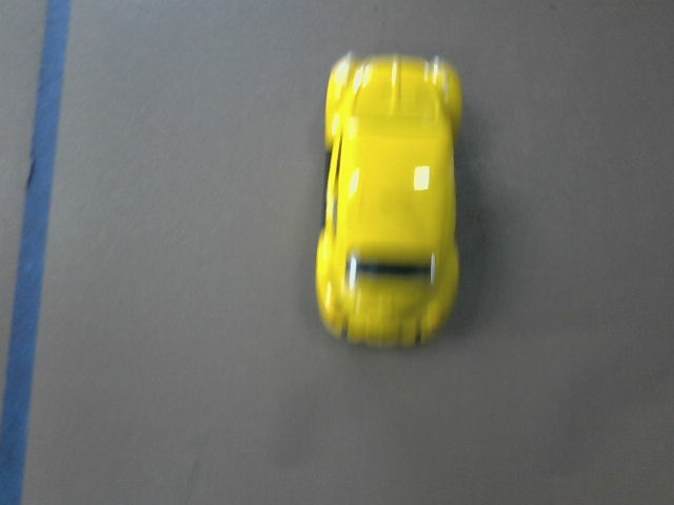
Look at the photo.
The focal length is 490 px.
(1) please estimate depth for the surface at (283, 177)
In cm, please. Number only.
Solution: 19.2
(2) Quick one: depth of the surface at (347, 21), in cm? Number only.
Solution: 20.9
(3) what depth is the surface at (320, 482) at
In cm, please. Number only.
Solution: 17.4
